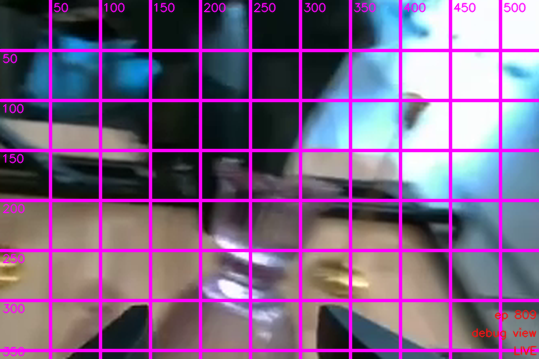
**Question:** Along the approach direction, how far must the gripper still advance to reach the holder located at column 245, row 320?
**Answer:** About 0.046m.

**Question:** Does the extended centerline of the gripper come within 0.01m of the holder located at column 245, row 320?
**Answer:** No.

